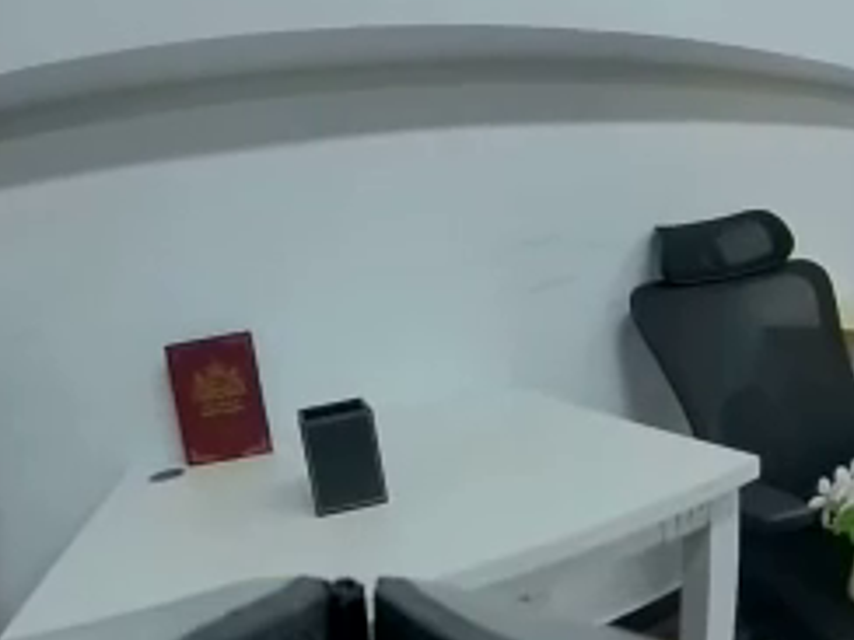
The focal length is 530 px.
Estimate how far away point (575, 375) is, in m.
1.151
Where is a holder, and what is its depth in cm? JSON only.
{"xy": [344, 452], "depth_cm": 60.3}
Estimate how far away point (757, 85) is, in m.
1.314
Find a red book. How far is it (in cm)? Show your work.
Position in the image: (218, 396)
Opposite edges: (173, 407), (259, 391)
Size in pixels = √((259 − 173)² + (407 − 391)²) = 87 px
True size ≈ 15.8 cm
Distance from the camera = focal length × true size ÷ size in pixels = 530 × 15.8 ÷ 87 = 96.3 cm
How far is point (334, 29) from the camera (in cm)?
87.4
